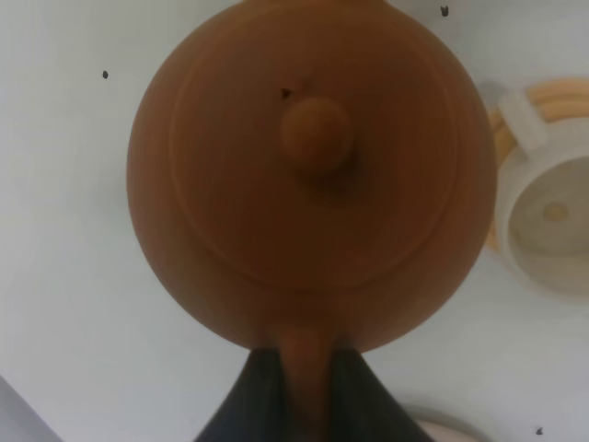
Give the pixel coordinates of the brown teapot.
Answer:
(304,231)

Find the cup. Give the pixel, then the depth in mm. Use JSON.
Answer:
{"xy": [548, 216], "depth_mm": 202}

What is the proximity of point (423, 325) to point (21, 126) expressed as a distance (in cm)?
19.3

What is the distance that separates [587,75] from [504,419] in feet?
0.50

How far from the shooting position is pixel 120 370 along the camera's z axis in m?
0.29

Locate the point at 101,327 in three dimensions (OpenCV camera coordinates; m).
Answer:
(-0.096, 0.054, 0.283)

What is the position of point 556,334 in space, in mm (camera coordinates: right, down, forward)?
(105, 46, 226)

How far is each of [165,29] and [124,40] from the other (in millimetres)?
18

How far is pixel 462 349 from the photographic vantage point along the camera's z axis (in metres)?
0.24

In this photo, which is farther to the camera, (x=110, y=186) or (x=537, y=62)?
(x=110, y=186)

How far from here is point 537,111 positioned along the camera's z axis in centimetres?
17.4

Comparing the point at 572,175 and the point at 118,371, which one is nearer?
the point at 572,175

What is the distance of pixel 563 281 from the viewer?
19.3 centimetres

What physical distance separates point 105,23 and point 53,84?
1.49 inches

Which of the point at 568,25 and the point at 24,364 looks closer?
the point at 568,25

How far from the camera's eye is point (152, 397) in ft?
0.96

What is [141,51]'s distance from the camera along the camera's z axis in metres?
0.21

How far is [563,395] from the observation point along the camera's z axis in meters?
0.24

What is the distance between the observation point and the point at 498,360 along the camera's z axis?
0.24m
